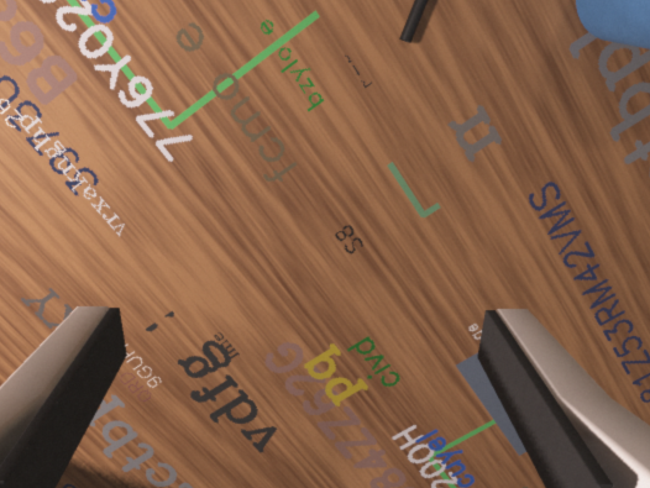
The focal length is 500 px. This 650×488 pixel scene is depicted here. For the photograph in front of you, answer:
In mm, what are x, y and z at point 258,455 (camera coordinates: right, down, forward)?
(-48, 153, 363)

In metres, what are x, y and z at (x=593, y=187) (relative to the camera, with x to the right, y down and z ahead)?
(0.159, -0.034, 0.307)

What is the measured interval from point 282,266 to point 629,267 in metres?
0.22

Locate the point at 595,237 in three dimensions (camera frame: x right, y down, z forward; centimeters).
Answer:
(16.6, -0.4, 31.9)

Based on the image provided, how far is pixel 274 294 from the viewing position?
1.050ft

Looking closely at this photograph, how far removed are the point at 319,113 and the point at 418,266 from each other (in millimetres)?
113

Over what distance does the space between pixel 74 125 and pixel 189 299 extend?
123mm

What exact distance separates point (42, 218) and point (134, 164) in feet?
0.22

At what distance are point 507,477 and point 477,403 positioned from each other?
0.239 feet

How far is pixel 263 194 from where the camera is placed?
0.975 feet

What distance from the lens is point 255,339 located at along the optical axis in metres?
0.33

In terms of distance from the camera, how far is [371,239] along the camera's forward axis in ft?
1.02

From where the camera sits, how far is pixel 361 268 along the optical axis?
31.7cm

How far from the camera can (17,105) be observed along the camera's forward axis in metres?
0.27

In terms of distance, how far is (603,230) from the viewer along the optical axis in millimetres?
317

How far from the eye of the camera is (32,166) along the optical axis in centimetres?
28.3

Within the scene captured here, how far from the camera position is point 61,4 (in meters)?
0.26

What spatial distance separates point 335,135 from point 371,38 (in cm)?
5.4
